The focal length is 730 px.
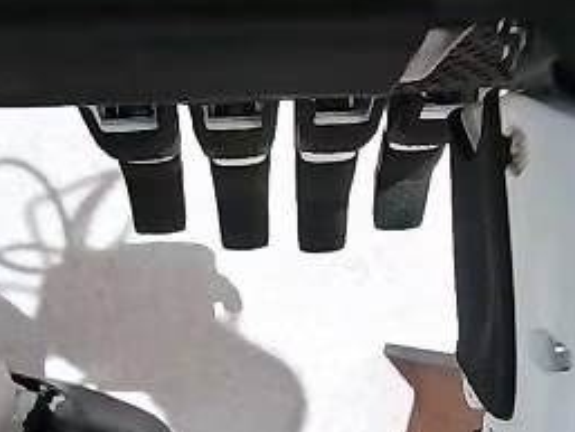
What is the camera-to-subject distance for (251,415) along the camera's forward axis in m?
0.468

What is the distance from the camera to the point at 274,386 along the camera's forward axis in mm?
477

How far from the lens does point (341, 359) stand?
1.623ft

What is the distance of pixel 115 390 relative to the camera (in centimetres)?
44.9

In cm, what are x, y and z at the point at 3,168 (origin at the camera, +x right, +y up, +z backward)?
(-18.4, 3.0, -46.9)

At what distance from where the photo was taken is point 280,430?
0.470m

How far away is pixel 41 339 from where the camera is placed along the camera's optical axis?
17.57 inches

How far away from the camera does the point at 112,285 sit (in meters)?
0.467

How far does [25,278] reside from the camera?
454mm

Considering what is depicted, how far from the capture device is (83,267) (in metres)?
0.465

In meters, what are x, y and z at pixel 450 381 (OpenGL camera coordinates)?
(0.114, -0.116, -0.495)
